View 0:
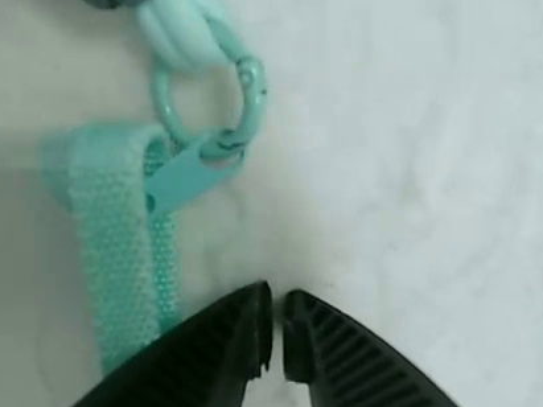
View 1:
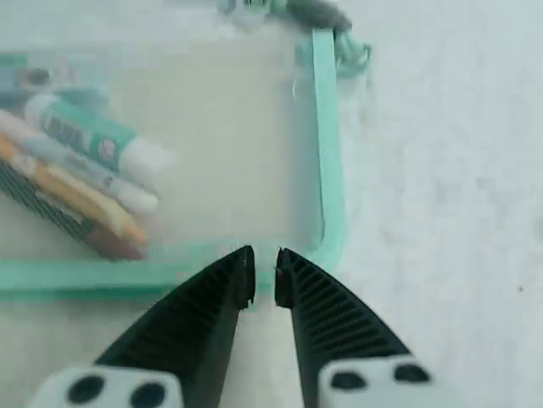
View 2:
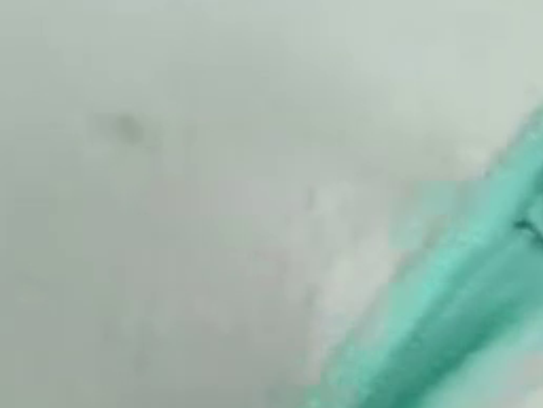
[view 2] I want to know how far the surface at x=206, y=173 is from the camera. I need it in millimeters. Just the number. 341
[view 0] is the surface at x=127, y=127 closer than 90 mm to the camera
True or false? false
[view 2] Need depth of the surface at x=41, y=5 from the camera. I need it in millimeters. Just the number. 373
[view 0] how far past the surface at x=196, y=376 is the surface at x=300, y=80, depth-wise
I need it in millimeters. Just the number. 29
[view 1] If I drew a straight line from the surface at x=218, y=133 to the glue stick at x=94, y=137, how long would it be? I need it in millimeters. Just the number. 57
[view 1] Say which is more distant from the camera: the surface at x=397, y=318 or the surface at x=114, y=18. surface at x=114, y=18
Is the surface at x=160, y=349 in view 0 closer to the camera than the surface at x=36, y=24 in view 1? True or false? true
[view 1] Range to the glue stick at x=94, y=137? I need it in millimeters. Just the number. 175
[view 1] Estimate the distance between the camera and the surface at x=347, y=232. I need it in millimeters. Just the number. 173
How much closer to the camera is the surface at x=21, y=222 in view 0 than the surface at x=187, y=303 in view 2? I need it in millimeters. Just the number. 192
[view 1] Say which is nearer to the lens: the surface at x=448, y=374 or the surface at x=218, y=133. surface at x=448, y=374
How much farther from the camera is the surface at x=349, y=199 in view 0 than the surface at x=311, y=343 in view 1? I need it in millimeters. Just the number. 46
